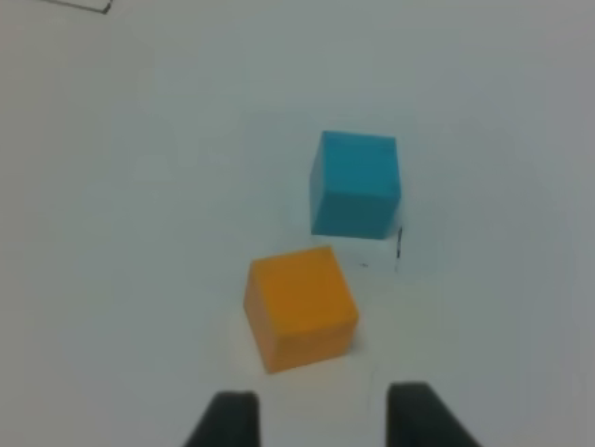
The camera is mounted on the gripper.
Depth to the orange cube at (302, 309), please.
Approximately 36.7cm.

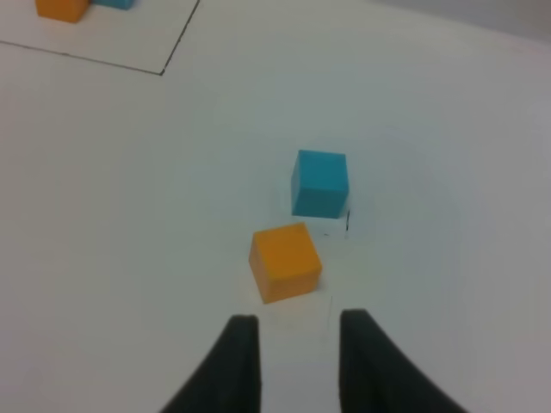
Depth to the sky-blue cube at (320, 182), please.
Approximately 41.5cm.

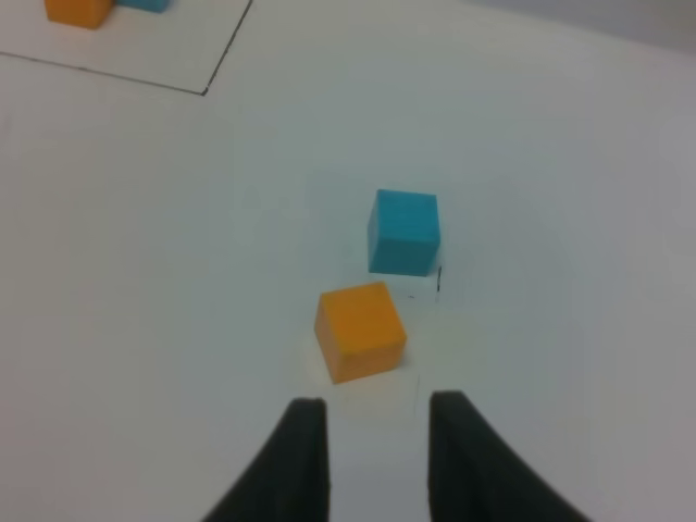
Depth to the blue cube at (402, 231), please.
Approximately 41.5cm.

